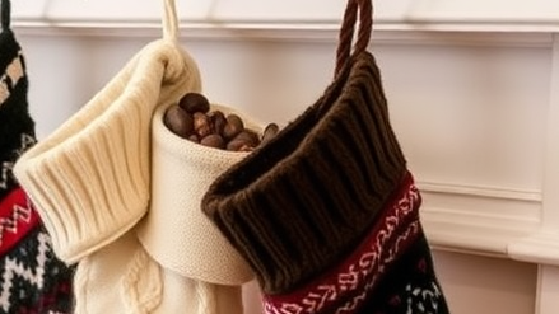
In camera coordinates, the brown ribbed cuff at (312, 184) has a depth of 4 ft.
